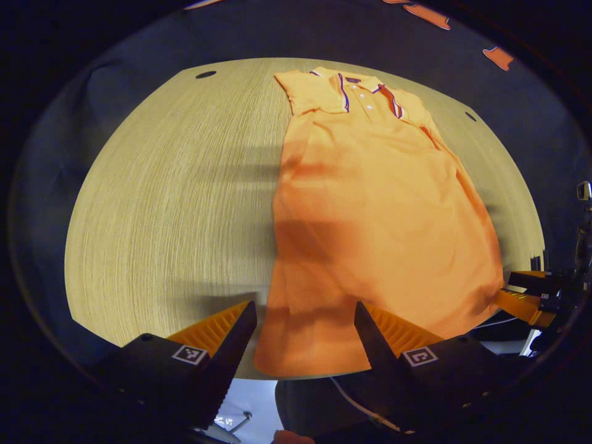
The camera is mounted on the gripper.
<question>How far back from the point at (303, 335) is the shirt at (380, 222) along the optical axis? (Unit: inches) Just the number.</question>
<answer>1.7</answer>
<question>Give me the direct distance from the point at (206, 309) to the shirt at (380, 222). (Unit: inches) Just the number.</question>
<answer>7.9</answer>
<question>How far is the point at (191, 302) from me, looking through this camera? (Unit: inches) Just the number.</question>
<answer>6.3</answer>
<question>Judge whether the point at (147, 257) lies more than 5 inches away from the camera. Yes or no?</question>
<answer>yes</answer>
<question>For this image, determine the depth of the point at (470, 244). (Unit: inches) Just the number.</question>
<answer>7.4</answer>
